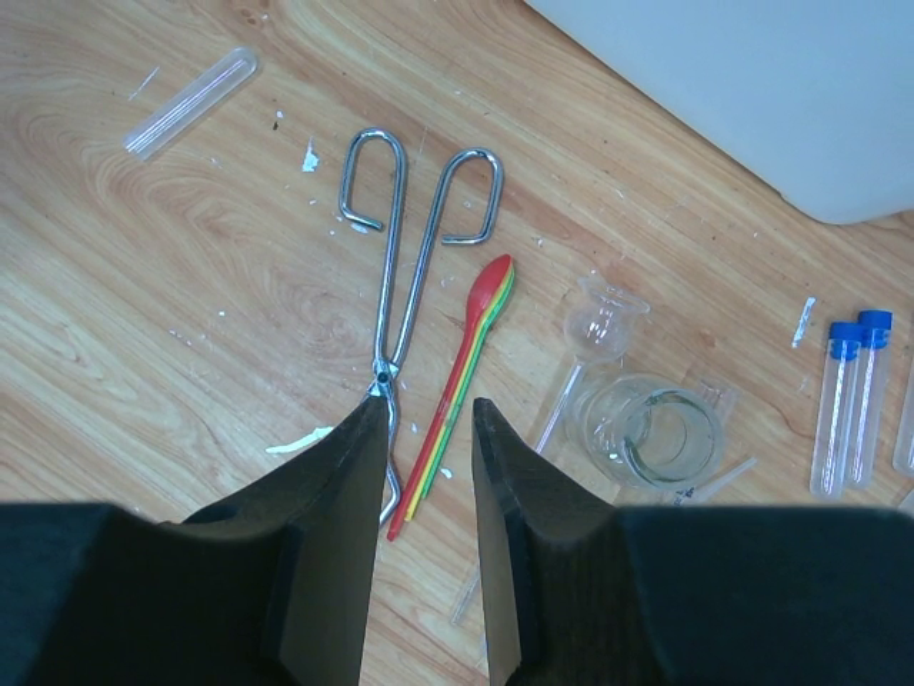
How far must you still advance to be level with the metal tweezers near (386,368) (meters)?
Roughly 0.079 m ahead of the tips.

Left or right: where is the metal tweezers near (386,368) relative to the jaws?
Looks like left.

